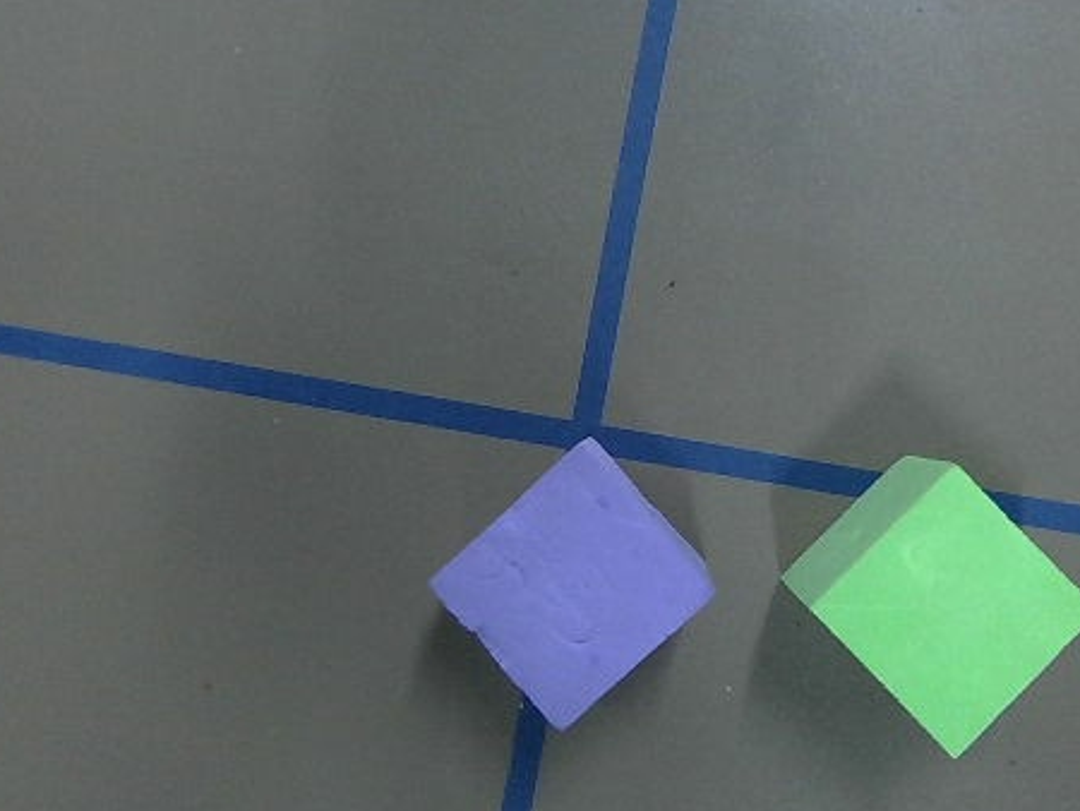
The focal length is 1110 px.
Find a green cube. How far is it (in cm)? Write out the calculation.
Position in the image: (949, 603)
Endpoints: (869, 666), (1012, 523)
Span in the image = sqrt((1012 - 869)**2 + (666 - 523)**2) = 202 px
Real span ~ 5.8 cm
Depth = focal length * real span / span in the image = 1110 * 5.8 / 202 = 31.9 cm
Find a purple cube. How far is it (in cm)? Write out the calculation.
Position in the image: (579, 579)
Endpoints: (496, 654), (654, 512)
Span in the image = sqrt((654 - 496)**2 + (654 - 512)**2) = 212 px
Real span ~ 6.1 cm
Depth = focal length * real span / span in the image = 1110 * 6.1 / 212 = 31.9 cm
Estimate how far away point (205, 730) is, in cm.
37.2
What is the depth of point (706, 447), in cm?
37.9
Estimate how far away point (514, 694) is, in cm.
37.4
